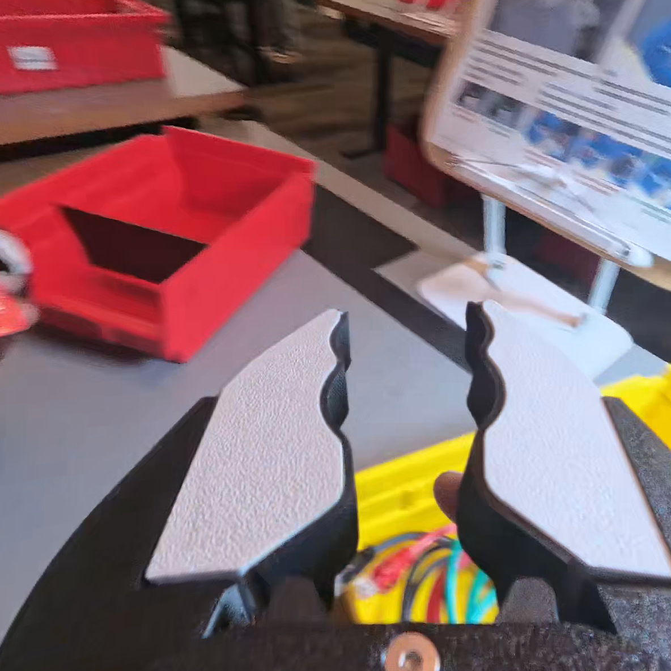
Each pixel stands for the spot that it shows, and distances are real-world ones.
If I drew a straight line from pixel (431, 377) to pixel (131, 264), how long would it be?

35 cm

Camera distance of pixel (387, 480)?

28 cm

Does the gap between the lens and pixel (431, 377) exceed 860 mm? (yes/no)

no

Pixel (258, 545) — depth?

7 cm

